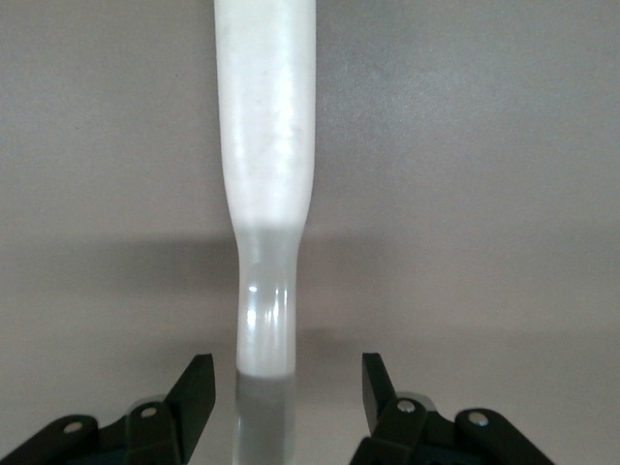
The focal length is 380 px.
What depth would a depth sensor at the camera report for the brush handle located at [263, 292]? I need it in millimeters.
157
How far does the camera sit from the surface at [111, 19]? I need it in millimeters.
184
Quick one: depth of the surface at [387, 210]? I need it in millimeters.
197
How far away does the surface at [596, 61] sit from the point where this was shot? I need it in millimeters.
182
In this picture, how far from the camera is the surface at [117, 280]? I need it in millimeters.
206
Let me know the depth of the surface at [137, 167]. I need it in millimeters.
195
